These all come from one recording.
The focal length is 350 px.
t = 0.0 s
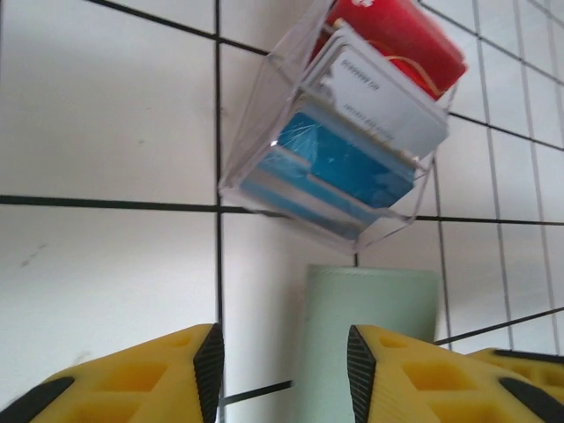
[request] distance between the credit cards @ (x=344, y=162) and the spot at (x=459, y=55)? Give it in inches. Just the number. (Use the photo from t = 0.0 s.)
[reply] 4.0
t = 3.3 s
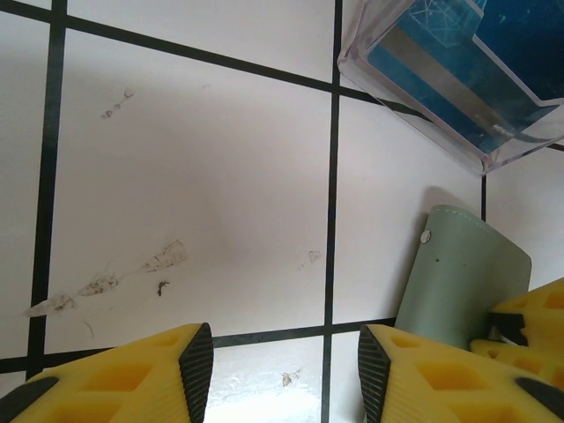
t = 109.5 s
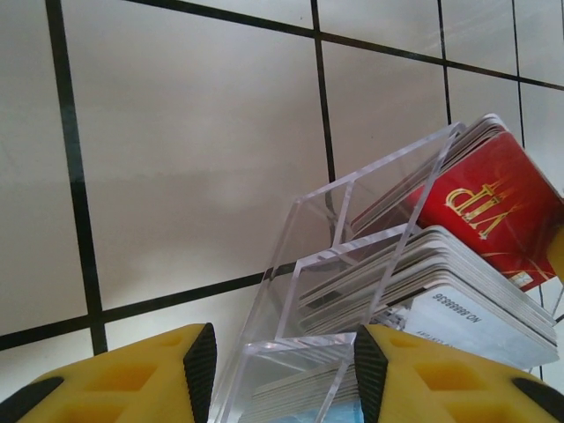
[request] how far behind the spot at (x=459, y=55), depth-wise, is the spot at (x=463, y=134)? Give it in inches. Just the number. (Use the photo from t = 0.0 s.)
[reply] 5.1
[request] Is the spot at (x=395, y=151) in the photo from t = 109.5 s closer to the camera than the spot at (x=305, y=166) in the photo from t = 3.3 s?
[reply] No
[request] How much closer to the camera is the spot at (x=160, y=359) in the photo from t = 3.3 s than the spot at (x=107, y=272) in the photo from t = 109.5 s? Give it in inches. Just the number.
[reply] 1.4
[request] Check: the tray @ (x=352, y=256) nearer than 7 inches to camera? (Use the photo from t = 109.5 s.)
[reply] Yes
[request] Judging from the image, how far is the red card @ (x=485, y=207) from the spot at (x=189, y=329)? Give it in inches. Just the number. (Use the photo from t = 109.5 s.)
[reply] 3.7
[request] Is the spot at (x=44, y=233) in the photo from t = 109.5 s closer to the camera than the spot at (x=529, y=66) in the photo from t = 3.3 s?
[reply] Yes
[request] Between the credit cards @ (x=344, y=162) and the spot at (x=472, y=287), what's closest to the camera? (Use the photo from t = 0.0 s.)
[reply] credit cards @ (x=344, y=162)
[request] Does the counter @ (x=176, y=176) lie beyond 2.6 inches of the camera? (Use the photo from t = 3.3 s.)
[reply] Yes
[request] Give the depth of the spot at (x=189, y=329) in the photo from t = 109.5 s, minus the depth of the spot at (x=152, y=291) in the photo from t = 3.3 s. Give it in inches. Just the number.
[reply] -1.1
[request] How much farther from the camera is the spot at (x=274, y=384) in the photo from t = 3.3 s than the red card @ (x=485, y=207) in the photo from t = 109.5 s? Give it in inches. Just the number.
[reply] 1.0
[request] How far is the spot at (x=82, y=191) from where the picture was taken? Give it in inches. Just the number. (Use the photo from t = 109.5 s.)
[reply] 4.0
